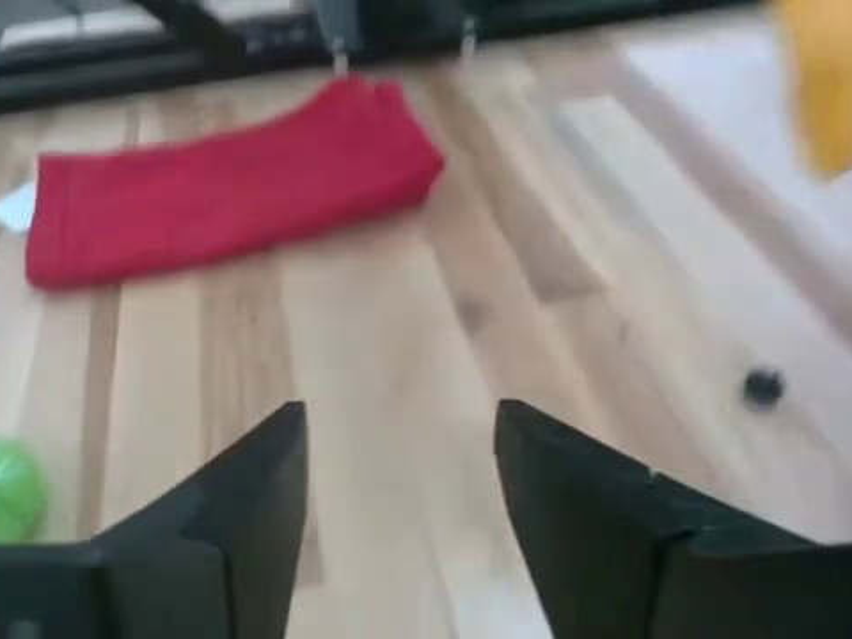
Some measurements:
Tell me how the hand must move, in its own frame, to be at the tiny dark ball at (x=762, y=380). 17.2 cm right, 5.7 cm down, 13.2 cm forward.
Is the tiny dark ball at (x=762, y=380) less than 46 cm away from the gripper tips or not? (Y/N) Y.
